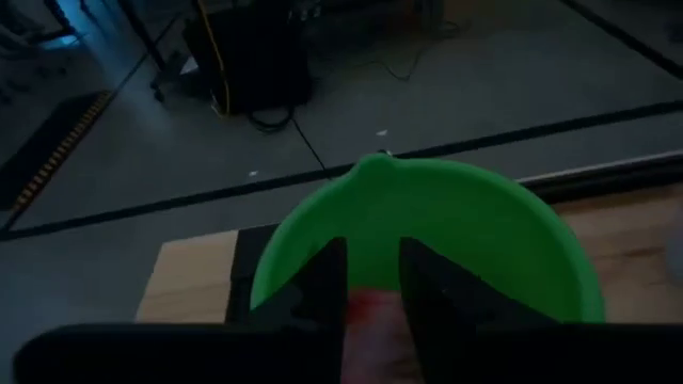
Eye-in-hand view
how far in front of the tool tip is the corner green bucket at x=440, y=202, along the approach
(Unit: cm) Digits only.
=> 12
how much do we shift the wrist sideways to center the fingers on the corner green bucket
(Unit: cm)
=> 5 to the right
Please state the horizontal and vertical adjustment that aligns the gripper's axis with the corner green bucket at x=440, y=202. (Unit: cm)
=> 5 to the right / 3 down
